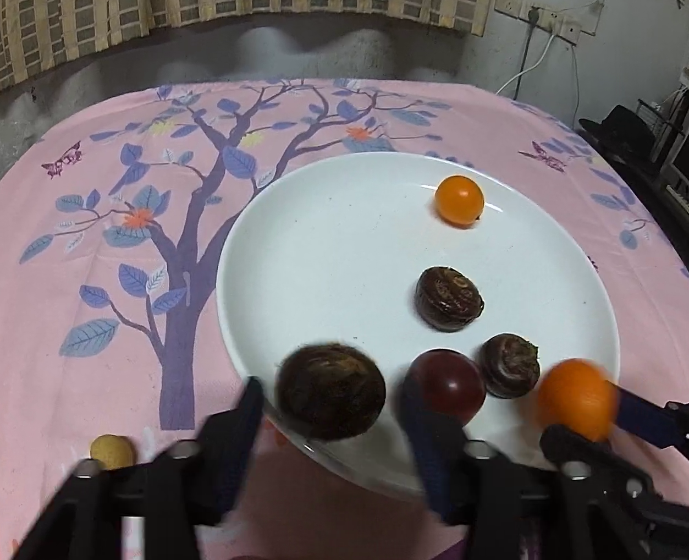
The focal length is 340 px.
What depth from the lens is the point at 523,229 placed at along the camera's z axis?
0.25 m

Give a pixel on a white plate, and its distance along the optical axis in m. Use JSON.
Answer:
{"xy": [336, 248], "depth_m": 0.227}

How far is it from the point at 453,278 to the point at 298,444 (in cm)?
12.4

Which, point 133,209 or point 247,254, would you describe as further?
point 133,209

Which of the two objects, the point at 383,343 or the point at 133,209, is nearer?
the point at 383,343

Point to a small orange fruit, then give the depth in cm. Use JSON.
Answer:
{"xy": [459, 200], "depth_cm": 23.4}

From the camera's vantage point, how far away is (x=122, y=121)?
13.34 inches

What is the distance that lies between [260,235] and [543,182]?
1.060 ft

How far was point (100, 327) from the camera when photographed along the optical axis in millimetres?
174

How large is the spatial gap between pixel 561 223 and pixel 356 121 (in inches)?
9.52

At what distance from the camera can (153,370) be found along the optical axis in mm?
164

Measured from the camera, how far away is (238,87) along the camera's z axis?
0.41 meters

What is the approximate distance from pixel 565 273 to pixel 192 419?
10.52 inches

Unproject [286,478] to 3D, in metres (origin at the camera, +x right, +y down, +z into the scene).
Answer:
(-0.026, 0.091, 0.135)

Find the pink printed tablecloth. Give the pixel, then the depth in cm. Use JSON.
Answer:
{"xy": [61, 281], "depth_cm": 18.8}

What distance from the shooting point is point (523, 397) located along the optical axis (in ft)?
0.55

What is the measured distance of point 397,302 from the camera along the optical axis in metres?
0.20

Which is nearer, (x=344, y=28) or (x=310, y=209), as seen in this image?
(x=310, y=209)

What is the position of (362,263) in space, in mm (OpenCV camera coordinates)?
(12, -11, 222)

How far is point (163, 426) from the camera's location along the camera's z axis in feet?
0.47

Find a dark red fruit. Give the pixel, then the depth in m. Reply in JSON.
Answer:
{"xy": [446, 389], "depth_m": 0.133}

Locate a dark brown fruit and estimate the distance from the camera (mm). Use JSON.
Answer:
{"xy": [331, 391], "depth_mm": 115}
